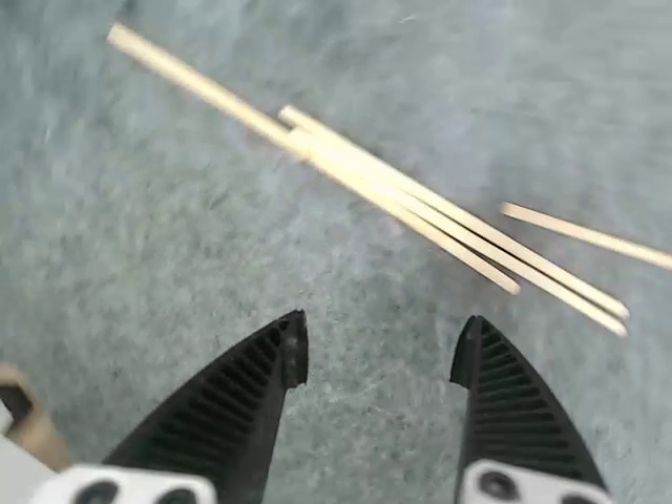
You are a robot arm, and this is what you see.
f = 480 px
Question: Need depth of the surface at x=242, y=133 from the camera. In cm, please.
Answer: 18.6

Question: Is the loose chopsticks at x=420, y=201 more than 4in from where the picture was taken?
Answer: yep

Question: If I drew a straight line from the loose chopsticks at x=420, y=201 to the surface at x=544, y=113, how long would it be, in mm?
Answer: 65

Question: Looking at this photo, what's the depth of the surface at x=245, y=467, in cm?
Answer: 8.7

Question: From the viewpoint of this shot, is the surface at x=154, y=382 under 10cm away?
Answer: nope

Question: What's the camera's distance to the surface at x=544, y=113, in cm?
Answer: 20.7

